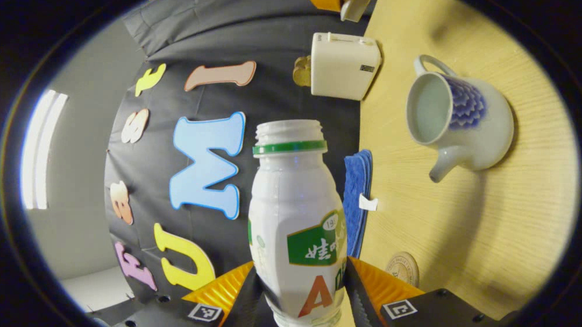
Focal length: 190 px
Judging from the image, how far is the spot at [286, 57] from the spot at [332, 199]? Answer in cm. Somewhere around 67.5 centimeters.
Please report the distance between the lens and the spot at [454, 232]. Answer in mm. Roughly 113 millimeters.
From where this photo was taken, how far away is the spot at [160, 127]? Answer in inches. Estimated at 25.0 inches.
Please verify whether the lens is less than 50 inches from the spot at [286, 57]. yes
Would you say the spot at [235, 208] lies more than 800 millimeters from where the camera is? no
